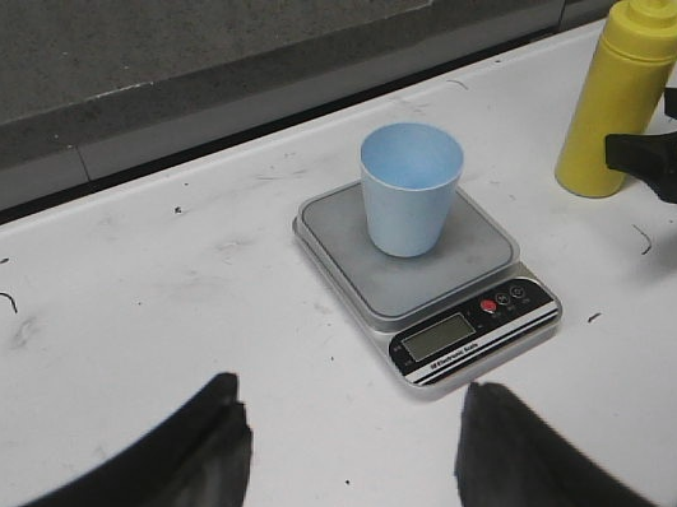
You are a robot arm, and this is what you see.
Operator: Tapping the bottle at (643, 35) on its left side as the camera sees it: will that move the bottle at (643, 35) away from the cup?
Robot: Yes.
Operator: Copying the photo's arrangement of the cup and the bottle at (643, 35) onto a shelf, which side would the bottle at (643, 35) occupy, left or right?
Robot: Right.
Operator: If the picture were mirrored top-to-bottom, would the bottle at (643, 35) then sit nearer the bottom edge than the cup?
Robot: Yes.
